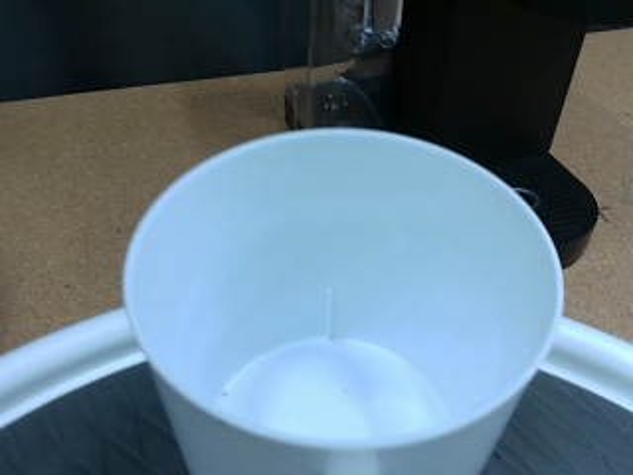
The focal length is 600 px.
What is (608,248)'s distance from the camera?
49.0 cm

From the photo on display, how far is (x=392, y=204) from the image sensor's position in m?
0.14

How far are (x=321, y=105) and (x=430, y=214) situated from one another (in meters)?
0.41

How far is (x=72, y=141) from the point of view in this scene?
591mm

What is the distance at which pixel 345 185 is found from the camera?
0.439 feet

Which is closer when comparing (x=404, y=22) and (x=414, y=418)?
(x=414, y=418)

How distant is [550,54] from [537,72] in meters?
0.02

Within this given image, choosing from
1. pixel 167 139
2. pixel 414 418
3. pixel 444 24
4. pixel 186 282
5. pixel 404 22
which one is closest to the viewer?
pixel 186 282

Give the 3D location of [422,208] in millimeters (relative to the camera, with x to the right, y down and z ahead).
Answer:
(21, -6, 132)

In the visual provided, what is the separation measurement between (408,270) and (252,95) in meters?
0.56

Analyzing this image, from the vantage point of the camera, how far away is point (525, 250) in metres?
0.11

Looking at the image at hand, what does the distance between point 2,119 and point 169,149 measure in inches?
7.18

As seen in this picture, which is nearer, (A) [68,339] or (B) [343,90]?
(A) [68,339]

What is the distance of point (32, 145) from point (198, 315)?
1.730 feet

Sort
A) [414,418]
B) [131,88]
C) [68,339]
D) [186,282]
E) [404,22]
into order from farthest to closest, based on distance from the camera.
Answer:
[131,88]
[404,22]
[68,339]
[414,418]
[186,282]

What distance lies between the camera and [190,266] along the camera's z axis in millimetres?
123

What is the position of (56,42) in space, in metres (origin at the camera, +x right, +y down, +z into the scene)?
(-0.280, -0.202, 0.634)

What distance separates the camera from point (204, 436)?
0.09 metres

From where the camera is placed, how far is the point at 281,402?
15.3 cm

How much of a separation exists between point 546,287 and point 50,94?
67.8 cm

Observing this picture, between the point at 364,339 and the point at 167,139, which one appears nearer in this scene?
the point at 364,339

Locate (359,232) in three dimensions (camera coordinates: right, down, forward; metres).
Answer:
(0.008, -0.001, 0.143)

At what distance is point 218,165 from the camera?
0.12 meters
